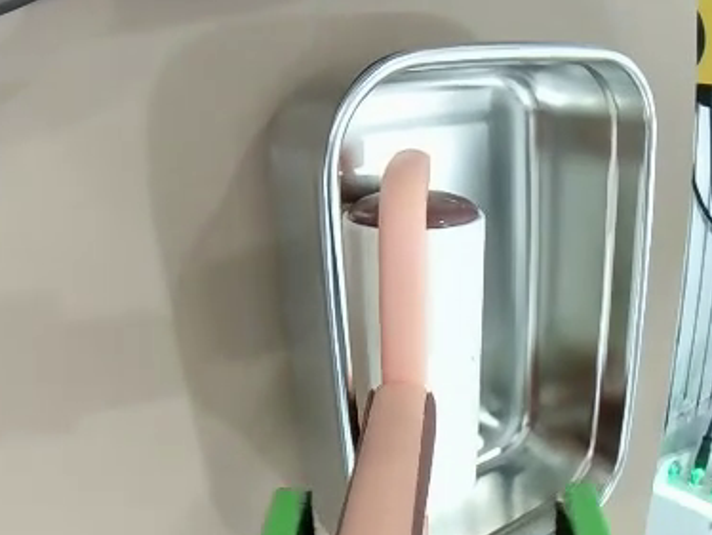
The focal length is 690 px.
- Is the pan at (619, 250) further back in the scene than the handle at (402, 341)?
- Yes.
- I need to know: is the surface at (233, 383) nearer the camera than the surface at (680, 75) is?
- Yes.
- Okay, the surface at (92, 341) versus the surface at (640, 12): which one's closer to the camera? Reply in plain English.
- The surface at (92, 341) is nearer the lens.
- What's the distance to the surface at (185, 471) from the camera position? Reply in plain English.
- Close to 22.2 centimetres.
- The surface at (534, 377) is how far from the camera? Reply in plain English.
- The surface at (534, 377) sits about 28.9 centimetres away.
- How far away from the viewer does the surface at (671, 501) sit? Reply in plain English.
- Its depth is about 61.2 centimetres.
